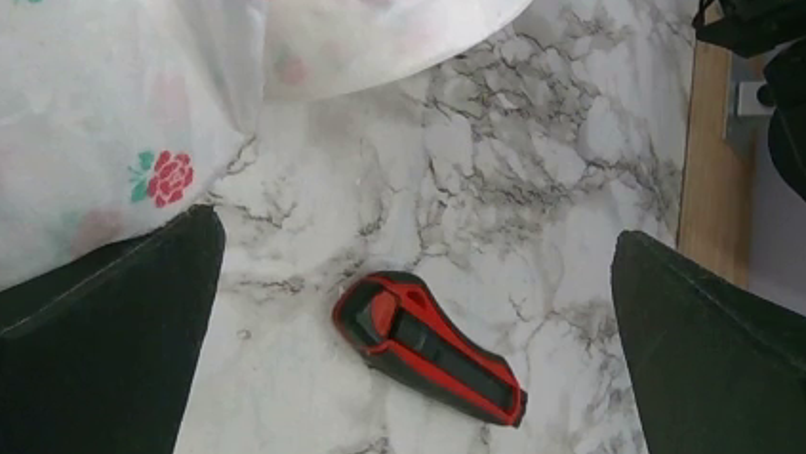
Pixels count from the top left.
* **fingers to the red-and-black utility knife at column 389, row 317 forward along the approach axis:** 6.4 centimetres
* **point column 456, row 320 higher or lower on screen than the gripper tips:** lower
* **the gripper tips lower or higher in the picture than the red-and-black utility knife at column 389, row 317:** higher
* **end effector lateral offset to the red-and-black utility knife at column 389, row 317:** left: 0.8 centimetres
